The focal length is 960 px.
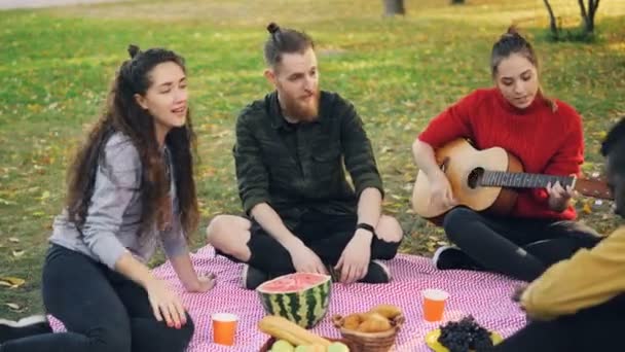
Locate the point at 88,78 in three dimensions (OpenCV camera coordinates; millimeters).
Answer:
(-2985, -1297, 12789)

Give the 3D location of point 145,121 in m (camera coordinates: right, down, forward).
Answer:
(-0.76, -0.24, 4.35)

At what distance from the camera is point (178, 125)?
4.37 m

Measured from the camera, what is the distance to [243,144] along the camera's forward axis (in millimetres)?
5086

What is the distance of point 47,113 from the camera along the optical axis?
10.6 meters

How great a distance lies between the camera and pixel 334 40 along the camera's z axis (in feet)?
53.3

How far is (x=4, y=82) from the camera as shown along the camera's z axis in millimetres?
12680

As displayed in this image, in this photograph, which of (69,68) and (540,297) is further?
(69,68)

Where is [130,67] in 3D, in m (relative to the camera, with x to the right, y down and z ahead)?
(-0.83, -0.49, 4.36)

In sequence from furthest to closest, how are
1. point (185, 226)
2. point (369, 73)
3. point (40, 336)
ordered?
point (369, 73), point (185, 226), point (40, 336)

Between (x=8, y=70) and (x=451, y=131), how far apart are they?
9.76 meters

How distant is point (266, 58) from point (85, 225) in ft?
4.45

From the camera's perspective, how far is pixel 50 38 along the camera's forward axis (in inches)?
664

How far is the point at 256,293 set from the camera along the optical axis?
489cm

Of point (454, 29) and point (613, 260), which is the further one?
point (454, 29)

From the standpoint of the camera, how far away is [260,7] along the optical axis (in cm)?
2230

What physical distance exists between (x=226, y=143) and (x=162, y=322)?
196 inches

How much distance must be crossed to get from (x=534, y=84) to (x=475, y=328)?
154cm

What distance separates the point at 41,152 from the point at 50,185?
1224mm

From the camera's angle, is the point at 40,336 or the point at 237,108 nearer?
the point at 40,336

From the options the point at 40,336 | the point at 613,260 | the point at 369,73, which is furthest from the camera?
the point at 369,73

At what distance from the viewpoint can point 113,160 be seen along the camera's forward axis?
4.23m

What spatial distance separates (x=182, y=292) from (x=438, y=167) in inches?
62.4
